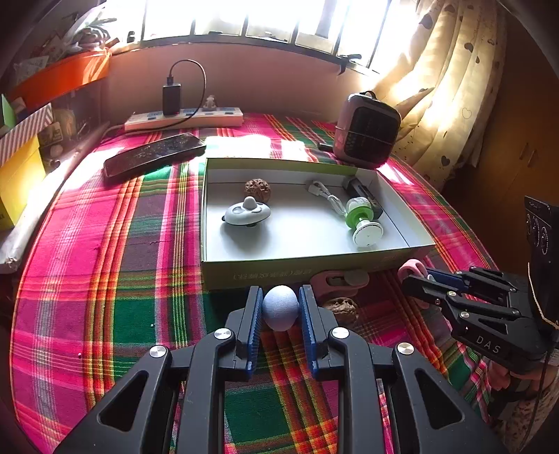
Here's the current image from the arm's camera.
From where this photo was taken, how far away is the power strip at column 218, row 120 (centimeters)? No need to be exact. 38
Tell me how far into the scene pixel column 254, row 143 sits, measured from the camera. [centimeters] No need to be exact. 35
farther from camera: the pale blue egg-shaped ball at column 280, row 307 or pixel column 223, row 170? pixel column 223, row 170
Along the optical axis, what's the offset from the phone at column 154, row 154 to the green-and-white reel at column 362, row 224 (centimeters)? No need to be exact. -5
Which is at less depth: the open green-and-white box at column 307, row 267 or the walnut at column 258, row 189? open green-and-white box
